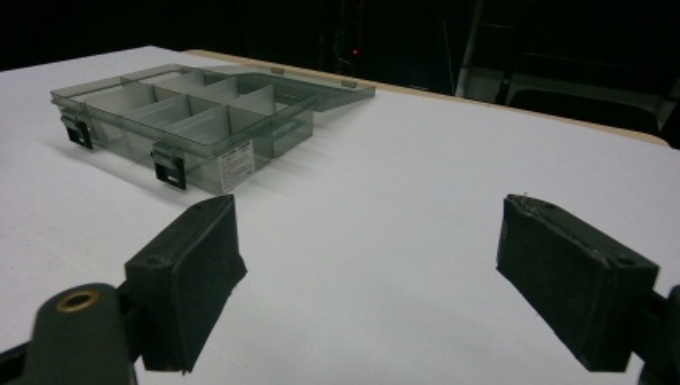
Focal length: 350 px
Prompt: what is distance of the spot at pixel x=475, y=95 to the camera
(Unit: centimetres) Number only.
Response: 154.5

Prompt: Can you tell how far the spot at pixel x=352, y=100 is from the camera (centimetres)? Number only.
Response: 41.4

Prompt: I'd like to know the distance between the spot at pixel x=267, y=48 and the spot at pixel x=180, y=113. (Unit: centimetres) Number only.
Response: 151.8

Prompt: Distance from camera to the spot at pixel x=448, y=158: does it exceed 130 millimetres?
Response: Yes.

